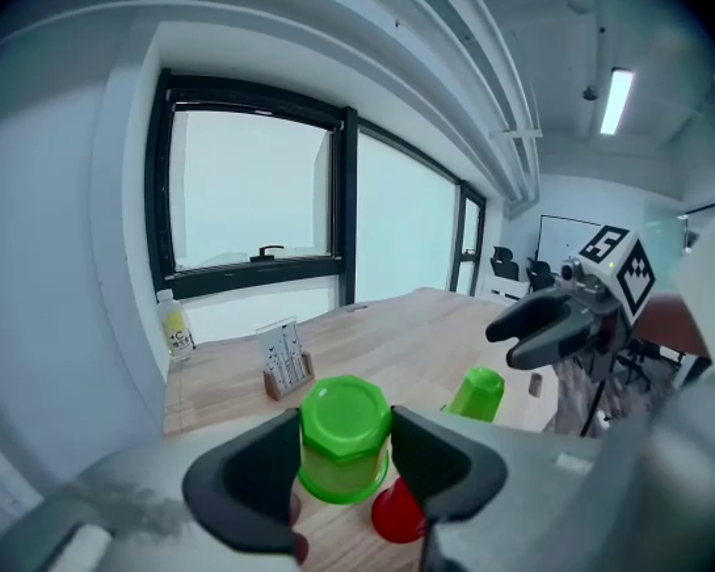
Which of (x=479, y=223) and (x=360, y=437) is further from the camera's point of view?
(x=479, y=223)

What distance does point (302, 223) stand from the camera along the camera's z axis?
100.2 cm

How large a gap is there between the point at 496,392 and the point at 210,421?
1.416 feet

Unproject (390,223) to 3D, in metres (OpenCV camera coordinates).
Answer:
(0.233, -0.440, 1.384)

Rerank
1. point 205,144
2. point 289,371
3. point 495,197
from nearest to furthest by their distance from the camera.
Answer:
point 289,371 → point 205,144 → point 495,197

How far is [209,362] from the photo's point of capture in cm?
40.7

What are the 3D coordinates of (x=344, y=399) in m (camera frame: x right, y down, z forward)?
(-0.006, 0.058, 0.092)

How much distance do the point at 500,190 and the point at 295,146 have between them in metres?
2.682

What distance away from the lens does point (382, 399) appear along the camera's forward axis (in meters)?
0.094

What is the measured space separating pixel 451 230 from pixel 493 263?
34.38 inches

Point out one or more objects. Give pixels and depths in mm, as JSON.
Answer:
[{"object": "lifted green cup", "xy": [344, 433], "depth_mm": 77}]

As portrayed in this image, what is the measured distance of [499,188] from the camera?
221.3cm

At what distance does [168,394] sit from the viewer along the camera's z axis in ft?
0.908

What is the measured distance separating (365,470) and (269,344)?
1.003 ft

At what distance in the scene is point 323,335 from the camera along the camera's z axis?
1.969 feet

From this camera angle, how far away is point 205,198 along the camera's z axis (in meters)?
0.675

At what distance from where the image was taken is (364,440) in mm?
75

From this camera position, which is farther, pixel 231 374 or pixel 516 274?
pixel 516 274
